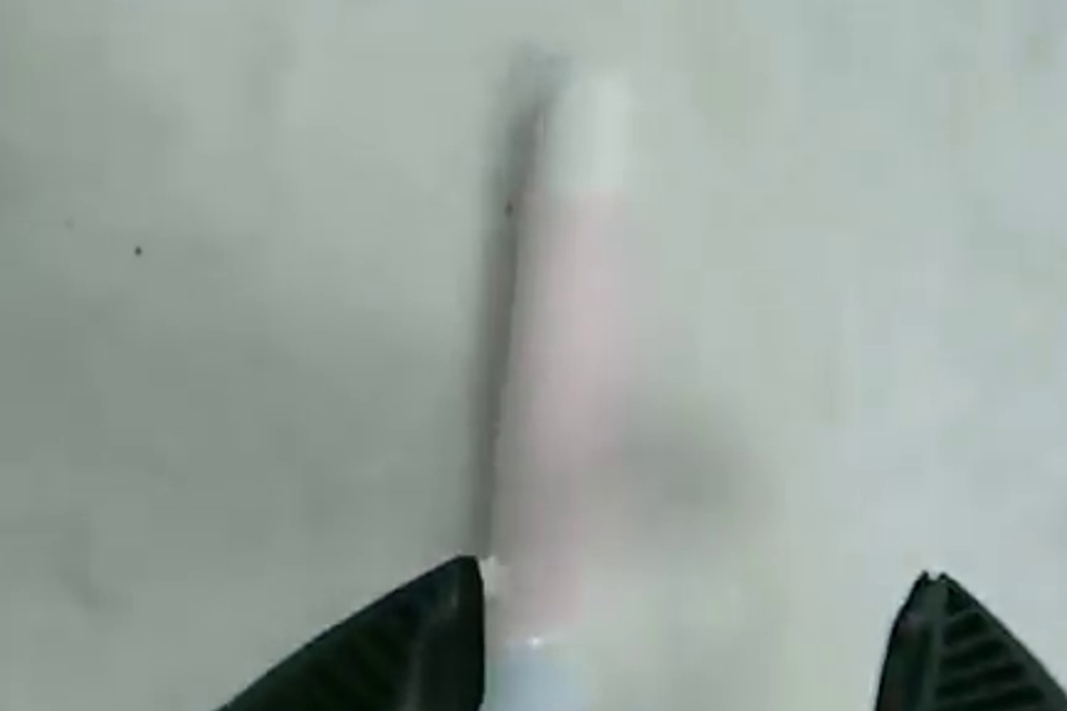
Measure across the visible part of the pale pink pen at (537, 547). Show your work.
Actual size ≈ 1.4 cm
Opposite edges: (494, 543), (595, 553)
Size in pixels = √((595 − 494)² + (553 − 543)²) = 101 px
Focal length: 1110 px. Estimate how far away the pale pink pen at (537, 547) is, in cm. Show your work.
Depth = focal length × actual size / size in pixels = 1110 × 1.4 / 101 = 15.4 cm
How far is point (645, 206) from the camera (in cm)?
14.4
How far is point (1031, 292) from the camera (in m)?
0.146
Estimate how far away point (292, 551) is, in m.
0.150
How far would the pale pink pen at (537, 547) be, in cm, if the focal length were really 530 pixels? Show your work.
Depth = focal length × actual size / size in pixels = 530 × 1.4 / 101 = 7.3 cm
